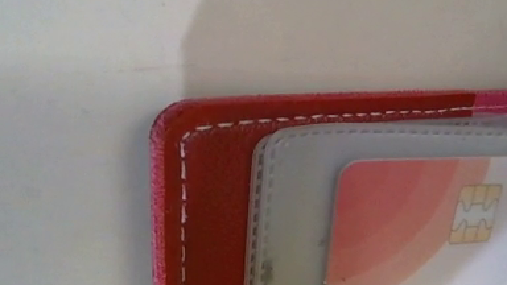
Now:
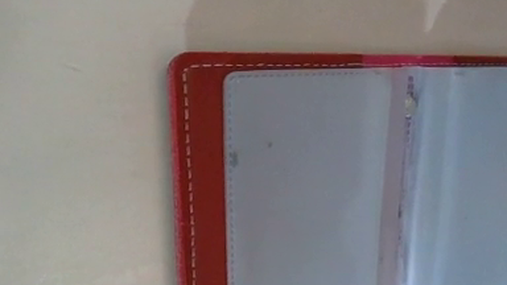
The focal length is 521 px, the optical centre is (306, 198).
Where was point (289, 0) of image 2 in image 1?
out of view
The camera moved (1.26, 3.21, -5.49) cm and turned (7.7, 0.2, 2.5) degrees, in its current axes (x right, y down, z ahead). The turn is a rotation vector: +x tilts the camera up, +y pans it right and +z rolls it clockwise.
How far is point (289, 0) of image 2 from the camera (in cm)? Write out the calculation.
Match in image 1: out of view, so can't triangulate
Depth by eye ≈ 13.7 cm
